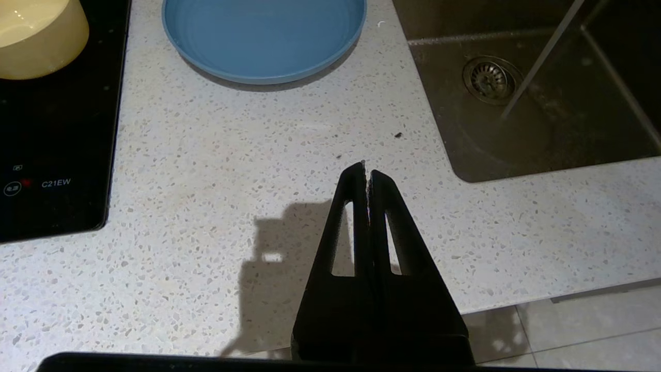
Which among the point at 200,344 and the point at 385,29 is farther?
the point at 385,29

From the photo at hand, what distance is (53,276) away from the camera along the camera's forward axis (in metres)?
0.24

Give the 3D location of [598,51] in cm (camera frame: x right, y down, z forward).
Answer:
(51.9, -27.0, 63.7)

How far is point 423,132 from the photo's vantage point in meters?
0.30

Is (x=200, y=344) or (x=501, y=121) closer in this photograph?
(x=200, y=344)

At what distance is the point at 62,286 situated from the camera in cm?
23.5

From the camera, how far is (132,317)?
0.23 m

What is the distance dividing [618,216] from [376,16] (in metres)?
0.29

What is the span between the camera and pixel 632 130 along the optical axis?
0.58 meters

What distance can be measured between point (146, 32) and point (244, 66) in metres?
0.11

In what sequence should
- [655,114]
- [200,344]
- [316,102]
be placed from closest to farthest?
[200,344]
[316,102]
[655,114]

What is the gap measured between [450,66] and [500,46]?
0.12 metres

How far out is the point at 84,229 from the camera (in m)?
0.25

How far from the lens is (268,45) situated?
330 mm

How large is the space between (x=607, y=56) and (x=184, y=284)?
0.81m

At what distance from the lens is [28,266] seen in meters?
0.24

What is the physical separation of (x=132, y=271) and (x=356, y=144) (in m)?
0.20

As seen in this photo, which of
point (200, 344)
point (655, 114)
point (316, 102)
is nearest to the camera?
point (200, 344)

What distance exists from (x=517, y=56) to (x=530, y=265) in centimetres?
54.9

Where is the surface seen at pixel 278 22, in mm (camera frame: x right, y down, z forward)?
(-53, -174, 344)

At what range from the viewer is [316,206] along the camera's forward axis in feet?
0.87

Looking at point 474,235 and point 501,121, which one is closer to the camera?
point 474,235

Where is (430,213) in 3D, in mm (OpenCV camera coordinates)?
(80, 17, 266)
